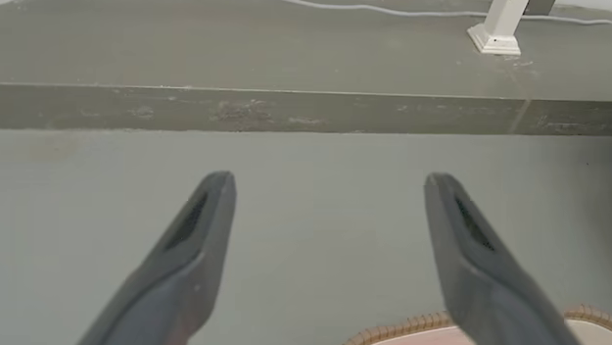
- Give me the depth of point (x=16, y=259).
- 51.5cm
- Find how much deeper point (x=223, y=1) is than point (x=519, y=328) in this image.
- 73.2cm
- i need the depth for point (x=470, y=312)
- 8.3cm
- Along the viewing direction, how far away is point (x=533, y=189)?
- 67.2cm
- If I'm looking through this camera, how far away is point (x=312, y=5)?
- 79.4cm
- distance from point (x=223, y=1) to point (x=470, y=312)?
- 80.3cm
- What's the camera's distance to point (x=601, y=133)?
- 76.8cm
